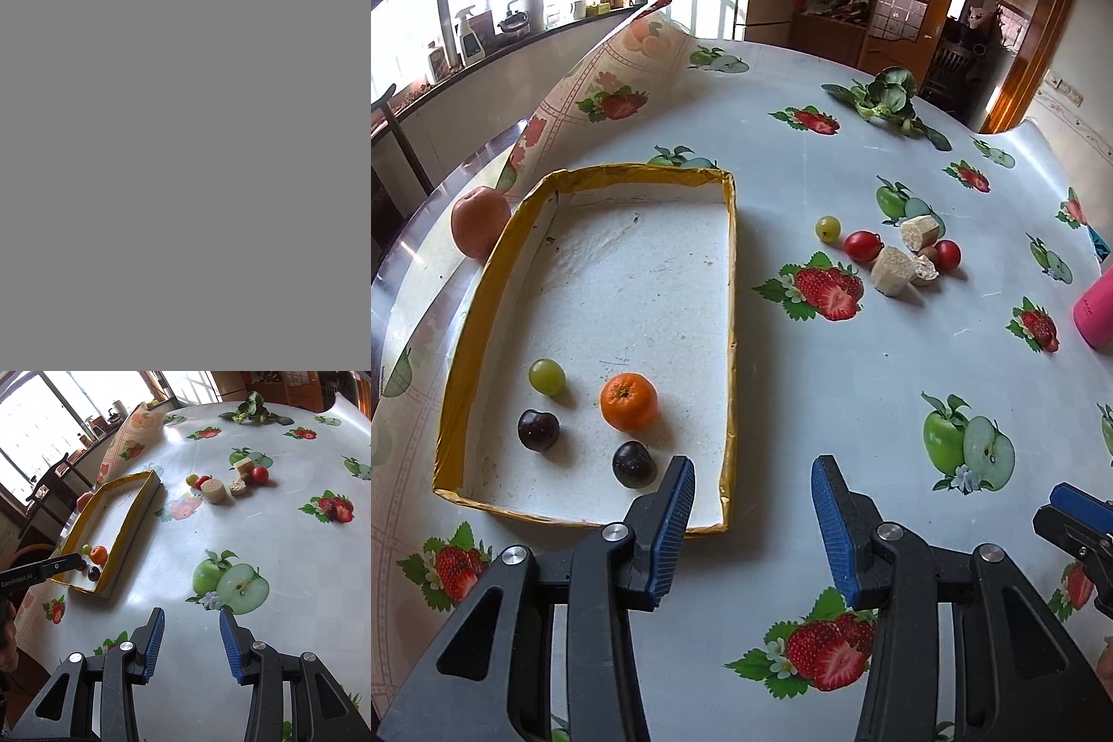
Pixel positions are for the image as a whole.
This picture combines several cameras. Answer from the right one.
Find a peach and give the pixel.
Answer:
(479,219)

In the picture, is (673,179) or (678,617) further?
(673,179)

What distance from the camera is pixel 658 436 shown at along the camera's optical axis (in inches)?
8.49

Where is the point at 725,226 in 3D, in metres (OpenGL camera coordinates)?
(-0.016, 0.131, -0.300)

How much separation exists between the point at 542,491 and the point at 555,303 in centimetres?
14.8

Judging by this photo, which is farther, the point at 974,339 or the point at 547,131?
the point at 547,131

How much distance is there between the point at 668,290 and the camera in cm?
26.7

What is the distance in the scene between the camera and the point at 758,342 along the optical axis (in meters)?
0.255

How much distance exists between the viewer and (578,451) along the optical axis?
0.206 metres

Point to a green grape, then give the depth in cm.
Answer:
(826, 227), 29.4 cm

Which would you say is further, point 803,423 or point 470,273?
point 470,273

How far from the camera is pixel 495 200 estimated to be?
0.832ft

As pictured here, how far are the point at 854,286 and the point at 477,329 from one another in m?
0.305

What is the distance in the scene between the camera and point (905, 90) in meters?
0.364

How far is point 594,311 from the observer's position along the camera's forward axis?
0.837ft

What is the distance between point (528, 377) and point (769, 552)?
0.673 feet

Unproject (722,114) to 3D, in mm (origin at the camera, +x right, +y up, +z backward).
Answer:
(-27, 318, -351)

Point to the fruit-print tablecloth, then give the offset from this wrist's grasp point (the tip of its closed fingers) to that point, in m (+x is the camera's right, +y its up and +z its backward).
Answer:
(884, 399), offset (0.098, 0.016, -0.109)

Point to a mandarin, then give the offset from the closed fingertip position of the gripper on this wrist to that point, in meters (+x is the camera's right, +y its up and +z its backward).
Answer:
(629, 400), offset (-0.069, 0.019, -0.065)

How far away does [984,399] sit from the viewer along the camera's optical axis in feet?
0.790

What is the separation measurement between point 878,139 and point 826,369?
0.363 m
